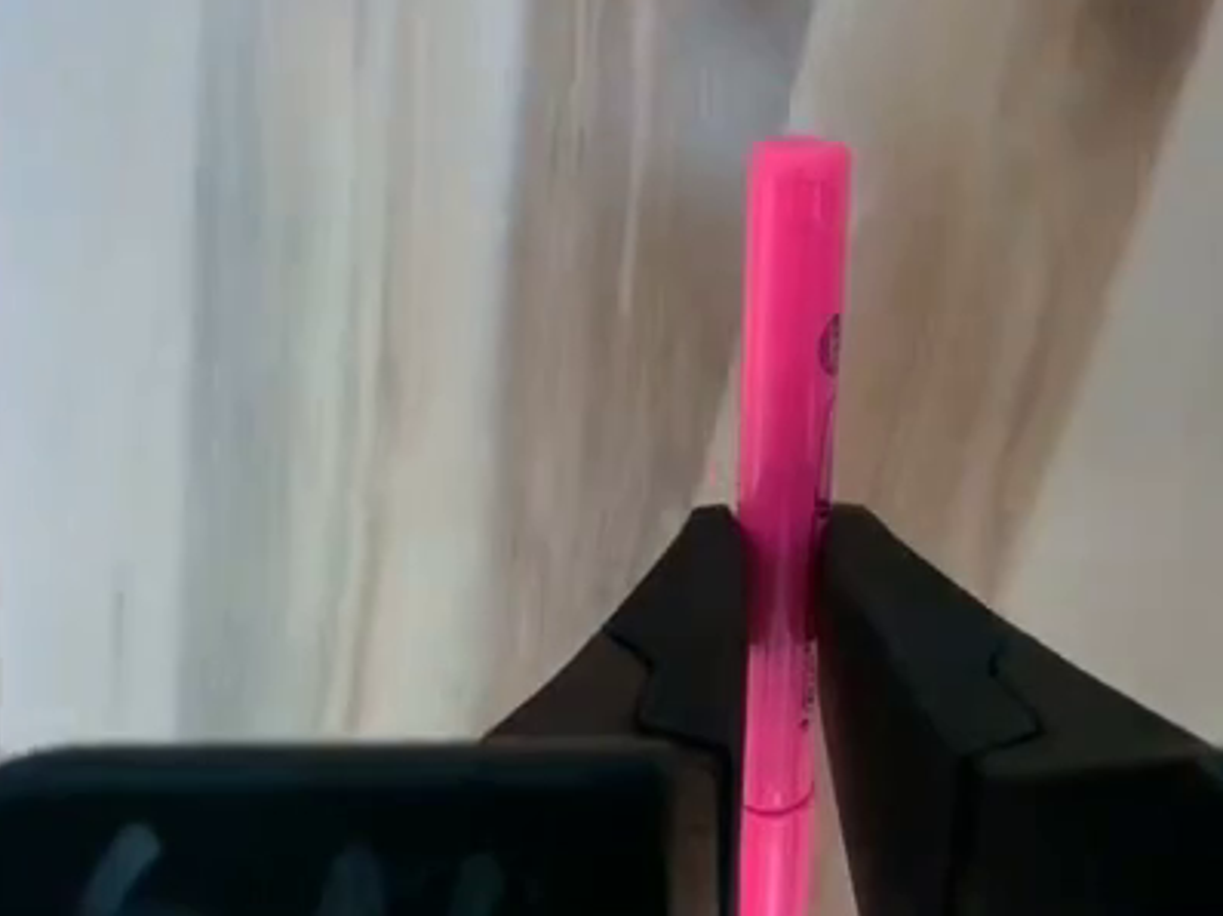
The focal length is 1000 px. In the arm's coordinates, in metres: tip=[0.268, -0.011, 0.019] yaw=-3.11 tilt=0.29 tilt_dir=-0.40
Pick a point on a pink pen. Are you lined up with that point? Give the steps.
Pink pen: pixel (791, 342)
Spot straight below the gripper: (826, 478)
Offset right in the image: about 0.002 m
Offset up in the image: about 0.026 m
Image right, in the arm's axes = (cos(yaw), sin(yaw)) = (cos(-3.11), sin(-3.11)) = (-1.000, -0.032)
Image up, in the arm's axes = (-sin(yaw), cos(yaw)) = (0.032, -1.000)
Move = offset right * image right + offset up * image up = 0.002 * (-1.000, -0.032) + 0.026 * (0.032, -1.000) = (-0.001, -0.026) m
Goal = tip + move = (0.268, -0.011) + (-0.001, -0.026) = (0.267, -0.037) m
Distance to move = sqrt((-0.001)^2 + (-0.026)^2) = 0.026 m
Lined up (within 0.02 m)? 0.026 >= 0.02, so no
